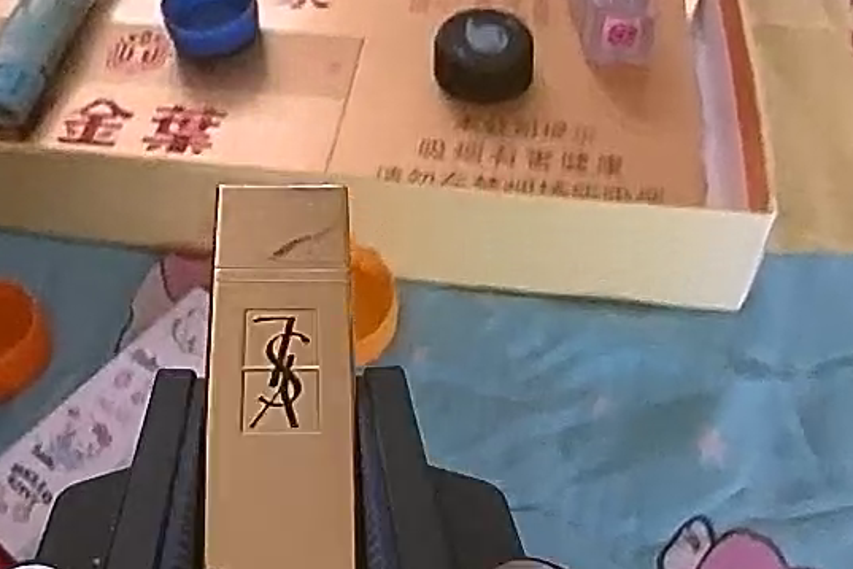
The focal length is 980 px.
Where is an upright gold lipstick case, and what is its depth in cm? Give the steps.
Location: (283, 282)
Edges: (205, 403), (355, 403)
Size in the image = 355 - 205 = 150 px
Real size: about 1.7 cm
Depth = focal length * real size / size in the image = 980 * 1.7 / 150 = 11.1 cm
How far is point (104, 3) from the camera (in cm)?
33.5
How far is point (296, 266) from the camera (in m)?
0.12
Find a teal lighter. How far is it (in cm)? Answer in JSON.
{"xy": [45, 27], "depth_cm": 30.9}
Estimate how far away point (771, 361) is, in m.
0.20
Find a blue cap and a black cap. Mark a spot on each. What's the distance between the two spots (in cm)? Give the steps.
Blue cap: at (212, 16), depth: about 30.5 cm
Black cap: at (485, 56), depth: about 27.5 cm
Offset in the image plane: about 8.1 cm
Depth offset = 30.5 - 27.5 = 3.0 cm
Straight-line distance = sqrt(offset in the image plane^2 + depth offset^2) = sqrt(8.1^2 + 3.0^2) = 8.6 cm
